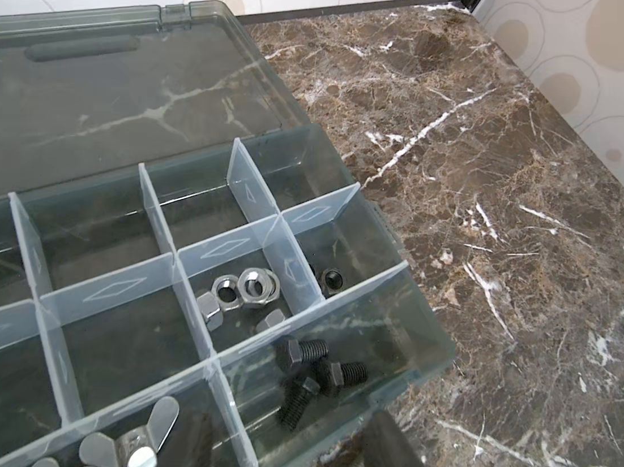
Q1. If the image is revealed gradually from the bottom up, which of the pale divider near <60, 367> or the box lid near <7, 103> appears last?
(A) the pale divider (B) the box lid
A1. B

Q2. If the wrist turned the camera away from the silver nut near <210, 299>, would it be turning left or right?
(A) right (B) left
A2. A

Q3. Moving the center of a region of interest from the box lid near <7, 103> over to the silver nut near <210, 299>, is the horizontal move to the right or left?
(A) left (B) right
A3. B

Q4. If the gripper moved left, as seen from its wrist camera, would that carry it toward the pale divider near <60, 367>?
(A) yes (B) no
A4. A

Q5. To set a cup down as far from the grey translucent plastic organiser box near <7, 313> as possible, which side of the image should it go on, left or right?
(A) left (B) right
A5. B

